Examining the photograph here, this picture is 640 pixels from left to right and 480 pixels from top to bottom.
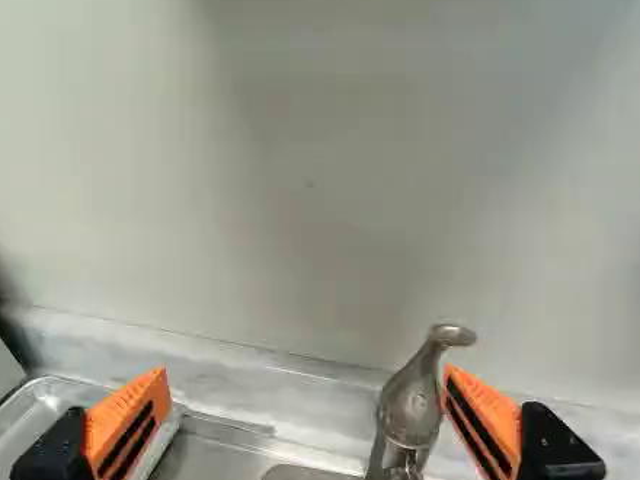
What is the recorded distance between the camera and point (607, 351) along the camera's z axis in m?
0.313

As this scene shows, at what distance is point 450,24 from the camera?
237 millimetres

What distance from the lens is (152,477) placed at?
0.347 meters

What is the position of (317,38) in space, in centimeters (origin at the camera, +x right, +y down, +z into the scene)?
(-0.2, -13.0, 25.4)

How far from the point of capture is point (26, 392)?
42.0cm

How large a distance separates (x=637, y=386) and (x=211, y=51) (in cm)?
47.2

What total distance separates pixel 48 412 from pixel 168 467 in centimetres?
20.7

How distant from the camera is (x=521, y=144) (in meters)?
0.257

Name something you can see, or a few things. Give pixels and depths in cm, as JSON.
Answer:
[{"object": "faucet handle", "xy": [415, 405], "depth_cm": 23.5}]

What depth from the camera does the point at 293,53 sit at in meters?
0.260

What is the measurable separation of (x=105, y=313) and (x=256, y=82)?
1.151 ft

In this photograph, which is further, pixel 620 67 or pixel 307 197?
pixel 307 197

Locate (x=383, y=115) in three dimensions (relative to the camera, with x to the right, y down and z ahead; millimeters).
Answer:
(44, -85, 266)

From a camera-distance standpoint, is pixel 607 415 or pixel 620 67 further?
pixel 607 415

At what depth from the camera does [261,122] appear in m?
0.285

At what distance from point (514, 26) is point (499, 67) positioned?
2.1cm

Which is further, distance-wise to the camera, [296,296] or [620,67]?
[296,296]

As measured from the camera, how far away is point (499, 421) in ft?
0.414
